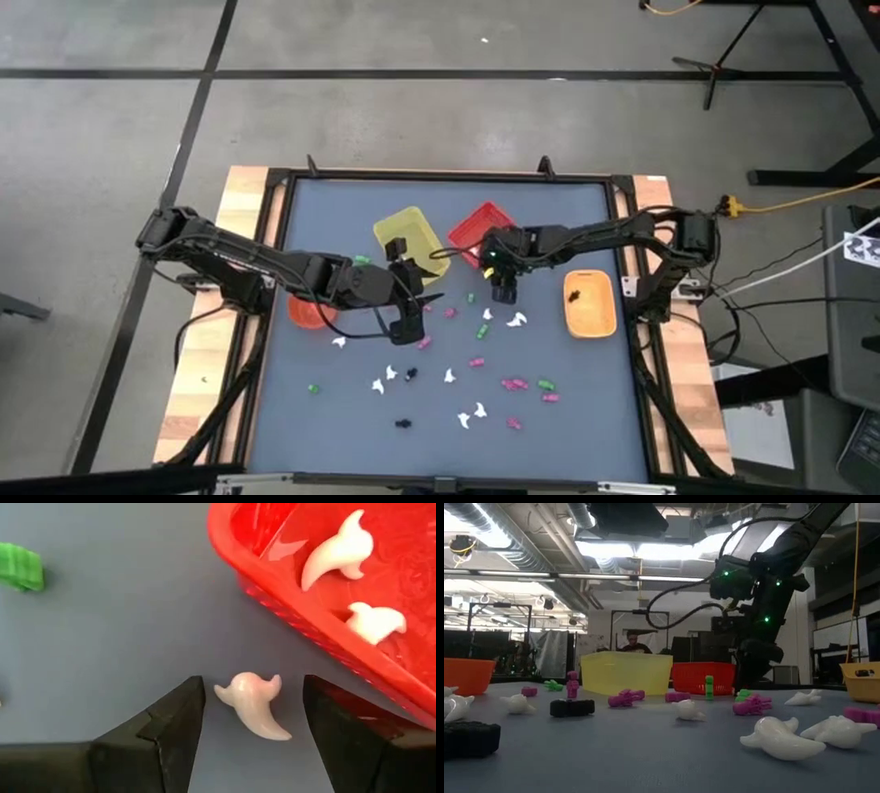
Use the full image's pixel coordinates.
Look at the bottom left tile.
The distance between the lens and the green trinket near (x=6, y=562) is 77 millimeters.
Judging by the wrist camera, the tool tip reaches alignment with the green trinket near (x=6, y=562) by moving up.
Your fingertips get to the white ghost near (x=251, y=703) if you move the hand 1 millimeter left, 2 millimeters down and 5 millimeters back.
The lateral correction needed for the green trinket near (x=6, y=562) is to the left.
